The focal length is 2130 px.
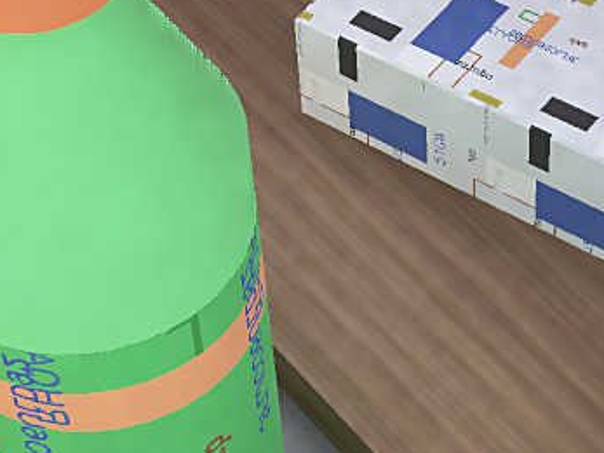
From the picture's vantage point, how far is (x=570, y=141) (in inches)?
17.89

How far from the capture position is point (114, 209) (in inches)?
13.07

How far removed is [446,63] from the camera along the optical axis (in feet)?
1.549

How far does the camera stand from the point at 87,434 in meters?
0.365

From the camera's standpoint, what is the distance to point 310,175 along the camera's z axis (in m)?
0.496

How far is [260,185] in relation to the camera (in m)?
0.494

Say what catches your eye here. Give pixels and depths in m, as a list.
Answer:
- bottle (89, 239): 0.333 m
- box (528, 53): 0.473 m

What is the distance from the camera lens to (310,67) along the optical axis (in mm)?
494

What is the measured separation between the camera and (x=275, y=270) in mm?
477
